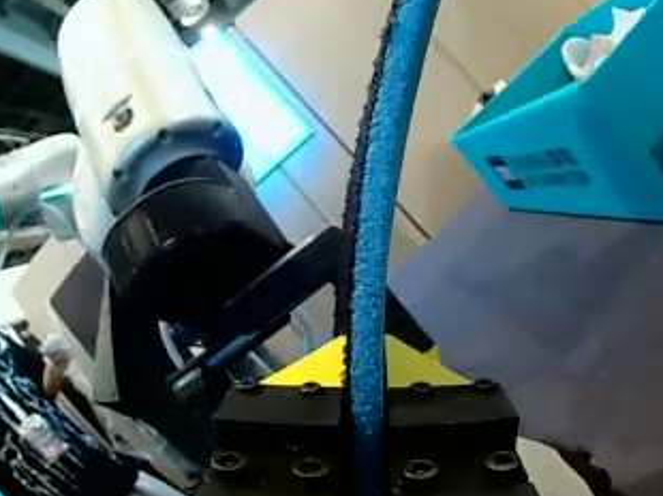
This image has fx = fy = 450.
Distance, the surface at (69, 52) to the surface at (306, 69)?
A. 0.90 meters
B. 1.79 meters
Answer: B
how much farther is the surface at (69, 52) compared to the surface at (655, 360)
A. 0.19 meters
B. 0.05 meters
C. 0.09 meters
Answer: B
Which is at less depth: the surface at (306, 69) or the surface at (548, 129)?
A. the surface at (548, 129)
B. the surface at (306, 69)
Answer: A
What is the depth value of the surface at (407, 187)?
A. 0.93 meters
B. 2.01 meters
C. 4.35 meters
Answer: B
